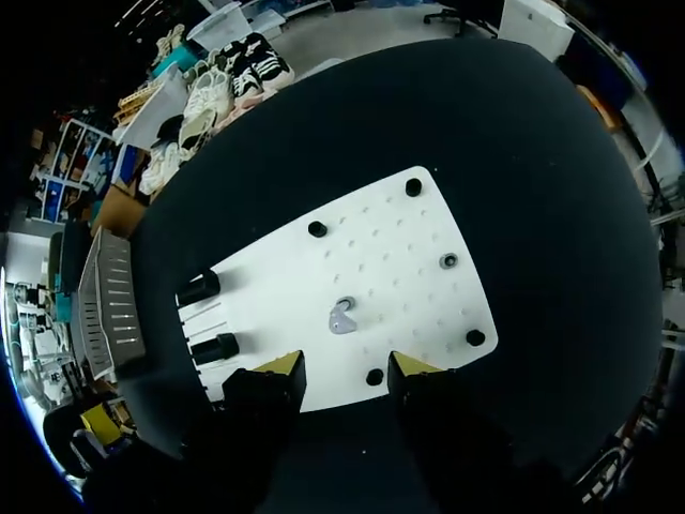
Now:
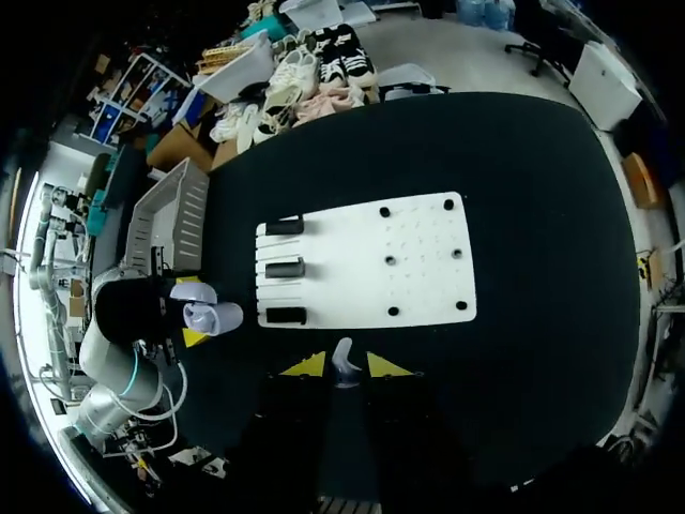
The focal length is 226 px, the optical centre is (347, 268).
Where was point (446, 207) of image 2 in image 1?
[411, 192]
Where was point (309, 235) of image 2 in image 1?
[229, 292]
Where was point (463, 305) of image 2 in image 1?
[479, 337]
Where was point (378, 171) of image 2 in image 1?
[298, 172]
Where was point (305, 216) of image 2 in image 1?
[217, 268]
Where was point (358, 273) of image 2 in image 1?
[306, 333]
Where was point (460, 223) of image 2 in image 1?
[439, 210]
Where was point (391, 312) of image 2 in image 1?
[371, 380]
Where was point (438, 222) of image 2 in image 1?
[404, 219]
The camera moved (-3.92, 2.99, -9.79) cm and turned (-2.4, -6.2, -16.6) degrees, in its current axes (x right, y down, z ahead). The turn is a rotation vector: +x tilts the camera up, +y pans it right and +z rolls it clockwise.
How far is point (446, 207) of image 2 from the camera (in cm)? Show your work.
Match in image 1: (411, 192)
Lens distortion: too large to triangulate
Depth ≈ 24.8 cm
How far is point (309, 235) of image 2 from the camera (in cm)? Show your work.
Match in image 1: (229, 292)
Lens distortion: too large to triangulate
Depth ≈ 30.4 cm
